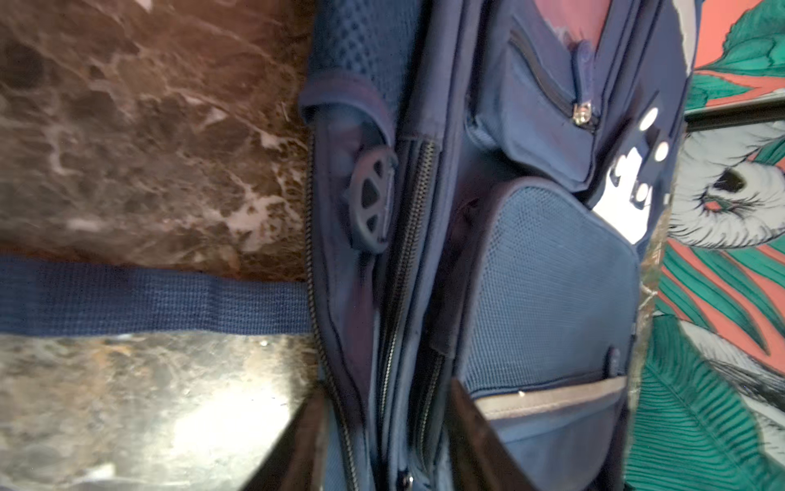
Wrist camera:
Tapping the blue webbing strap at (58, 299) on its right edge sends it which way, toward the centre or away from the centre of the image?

away from the centre

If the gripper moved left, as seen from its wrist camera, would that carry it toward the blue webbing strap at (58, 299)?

yes

